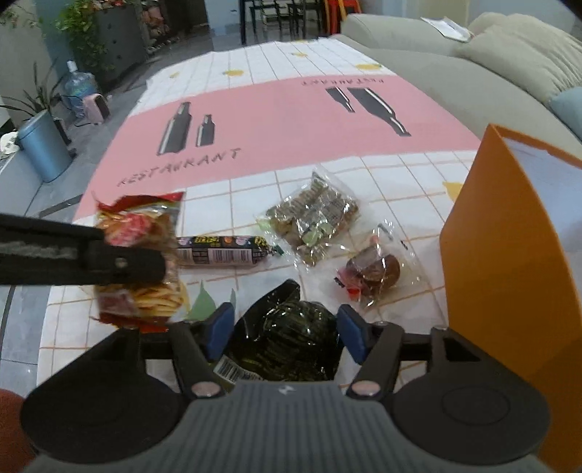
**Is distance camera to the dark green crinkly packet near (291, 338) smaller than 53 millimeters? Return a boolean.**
false

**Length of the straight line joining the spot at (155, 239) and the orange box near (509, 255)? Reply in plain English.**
Roughly 192 millimeters in a straight line.

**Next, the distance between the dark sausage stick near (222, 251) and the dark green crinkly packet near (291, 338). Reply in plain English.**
They're about 98 millimeters apart.

